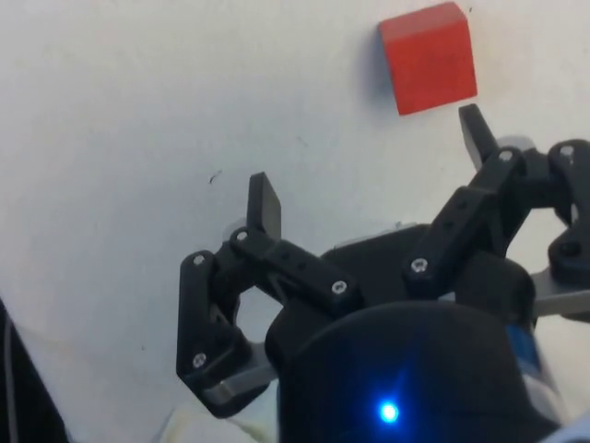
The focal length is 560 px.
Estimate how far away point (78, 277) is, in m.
0.517
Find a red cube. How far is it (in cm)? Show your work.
Location: (427, 41)
Endpoints: (389, 66), (471, 48)
Apparent span = √((471 - 389)² + (66 - 48)²) = 84 px
Real span ≈ 4.9 cm
Distance from the camera = focal length · real span / apparent span = 560 · 4.9 / 84 = 32.7 cm
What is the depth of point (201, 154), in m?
0.442
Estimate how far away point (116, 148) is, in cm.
44.3
